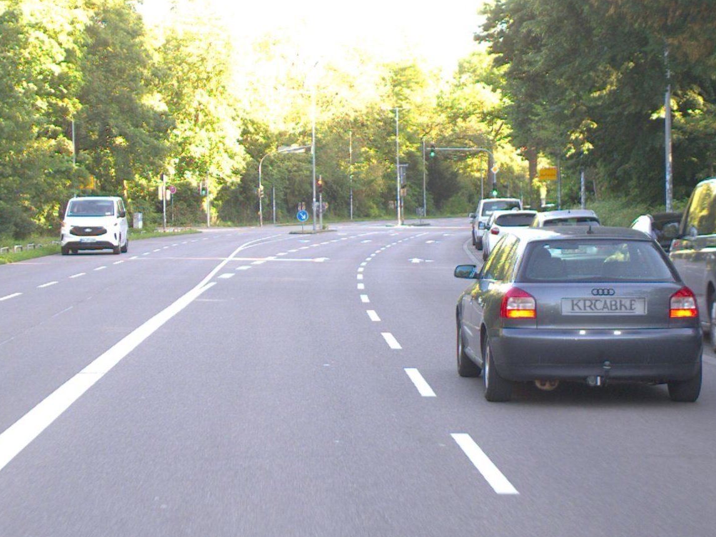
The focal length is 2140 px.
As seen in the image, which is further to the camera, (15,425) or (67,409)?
(67,409)

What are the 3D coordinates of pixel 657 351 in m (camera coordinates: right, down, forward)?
(2.19, 0.60, 15.77)

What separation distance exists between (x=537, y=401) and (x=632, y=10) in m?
21.9

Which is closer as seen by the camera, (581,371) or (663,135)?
(581,371)

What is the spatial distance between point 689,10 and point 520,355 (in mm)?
21692

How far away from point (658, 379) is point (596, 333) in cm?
58

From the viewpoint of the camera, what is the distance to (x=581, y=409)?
661 inches

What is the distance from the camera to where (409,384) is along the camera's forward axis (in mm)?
19072

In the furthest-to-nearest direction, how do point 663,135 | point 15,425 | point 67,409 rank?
point 663,135 > point 67,409 > point 15,425

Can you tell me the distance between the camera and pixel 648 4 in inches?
1426

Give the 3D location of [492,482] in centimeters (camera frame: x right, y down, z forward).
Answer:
(76, 121, 1224)

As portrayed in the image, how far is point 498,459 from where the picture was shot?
13.4 m

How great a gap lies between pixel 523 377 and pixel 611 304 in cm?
85

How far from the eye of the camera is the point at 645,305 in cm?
1578

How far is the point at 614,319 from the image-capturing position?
1580 cm

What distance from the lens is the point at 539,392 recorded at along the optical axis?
53.0 ft

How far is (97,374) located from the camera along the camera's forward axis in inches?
777

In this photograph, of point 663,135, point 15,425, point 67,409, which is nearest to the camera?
point 15,425

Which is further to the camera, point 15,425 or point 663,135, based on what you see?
point 663,135

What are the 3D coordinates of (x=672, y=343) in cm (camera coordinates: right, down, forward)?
(232, 55, 1594)

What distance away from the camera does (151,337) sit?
82.9 ft

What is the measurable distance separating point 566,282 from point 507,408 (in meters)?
1.10

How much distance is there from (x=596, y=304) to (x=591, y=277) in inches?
90.4
